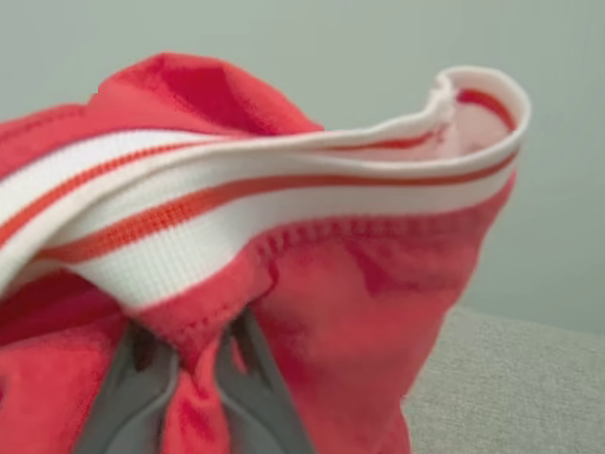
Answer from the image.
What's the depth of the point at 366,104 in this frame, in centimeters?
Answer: 66.4 cm
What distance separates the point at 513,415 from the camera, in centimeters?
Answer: 31.4 cm
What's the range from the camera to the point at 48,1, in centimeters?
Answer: 67.0 cm
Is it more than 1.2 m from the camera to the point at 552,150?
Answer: Nope
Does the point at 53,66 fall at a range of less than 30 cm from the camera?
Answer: Nope
